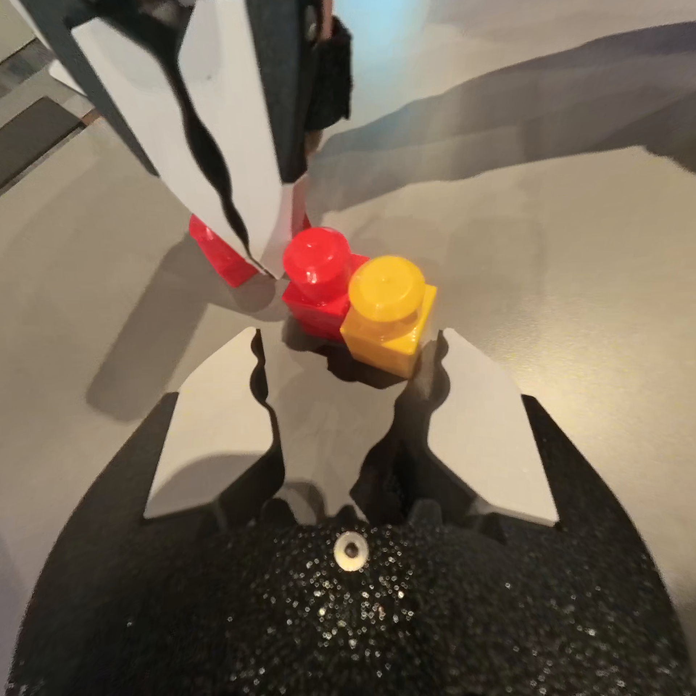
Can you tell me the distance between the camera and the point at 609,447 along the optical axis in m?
0.121

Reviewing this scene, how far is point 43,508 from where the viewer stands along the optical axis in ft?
0.513

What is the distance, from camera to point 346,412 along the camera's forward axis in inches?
5.75

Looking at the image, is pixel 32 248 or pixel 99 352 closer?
pixel 99 352

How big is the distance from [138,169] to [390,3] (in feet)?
0.894

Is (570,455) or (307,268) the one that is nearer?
(570,455)

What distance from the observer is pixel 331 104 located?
0.098 meters

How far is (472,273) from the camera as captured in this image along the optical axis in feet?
0.525

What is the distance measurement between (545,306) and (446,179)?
0.334 ft

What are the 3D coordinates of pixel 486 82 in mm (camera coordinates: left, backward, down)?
(-99, -209, -190)

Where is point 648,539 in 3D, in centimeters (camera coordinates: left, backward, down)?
(-11.2, -10.9, 7.1)

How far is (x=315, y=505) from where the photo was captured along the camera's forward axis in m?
0.133

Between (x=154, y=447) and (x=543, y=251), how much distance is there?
190mm

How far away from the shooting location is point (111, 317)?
0.196 meters

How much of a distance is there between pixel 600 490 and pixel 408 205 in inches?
6.75

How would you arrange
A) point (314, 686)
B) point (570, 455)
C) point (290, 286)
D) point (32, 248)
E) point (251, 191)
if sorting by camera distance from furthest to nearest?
point (32, 248), point (290, 286), point (251, 191), point (570, 455), point (314, 686)

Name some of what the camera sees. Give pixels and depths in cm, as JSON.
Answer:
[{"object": "red block", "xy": [320, 286], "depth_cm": 11.2}, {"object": "dark sleeve", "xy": [331, 75], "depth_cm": 9.2}, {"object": "yellow block", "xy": [388, 320], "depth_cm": 10.1}, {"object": "grey table", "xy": [527, 263], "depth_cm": 15.6}]

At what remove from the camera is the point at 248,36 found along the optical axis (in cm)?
7.2
